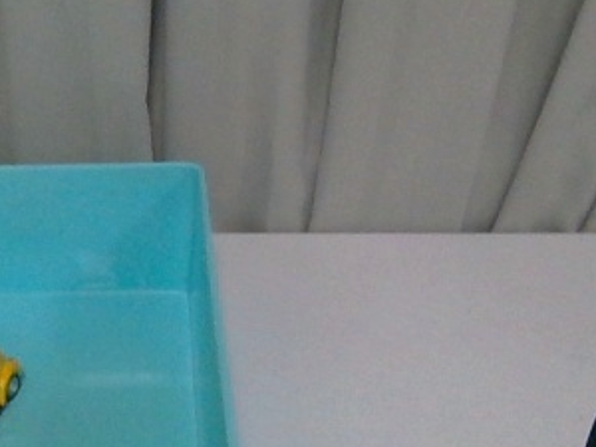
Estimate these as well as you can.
Q: What depth would a depth sensor at the camera report for the turquoise bin @ (223, 424) (cm)? Answer in JSON.
A: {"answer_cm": 31.0}
Q: is the camera less than 26 centimeters away from the point at (191, 32)
Answer in JSON.
A: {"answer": false}
Q: Which one is more distant from the lens: the point at (386, 388) or the point at (589, 239)? Answer in JSON.
A: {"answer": "point at (589, 239)"}
Q: Guess how far the point at (511, 4) is from the lens. In cm, please. Answer in JSON.
A: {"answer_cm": 58.7}
Q: Which is further into the scene, the point at (503, 308) or the point at (124, 420)? Answer in JSON.
A: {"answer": "point at (503, 308)"}
